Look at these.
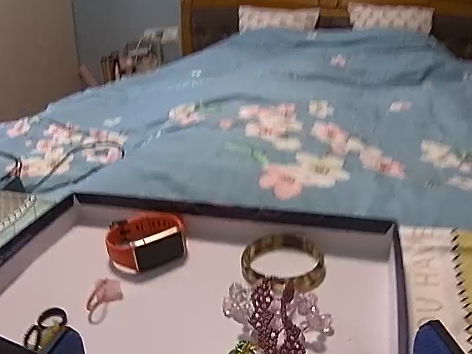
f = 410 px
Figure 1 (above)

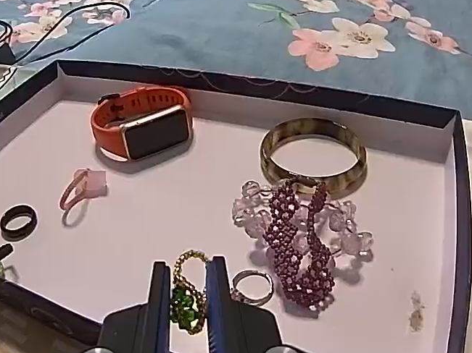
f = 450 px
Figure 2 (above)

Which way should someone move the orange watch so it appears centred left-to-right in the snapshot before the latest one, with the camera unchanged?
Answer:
right
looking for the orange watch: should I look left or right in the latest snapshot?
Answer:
left
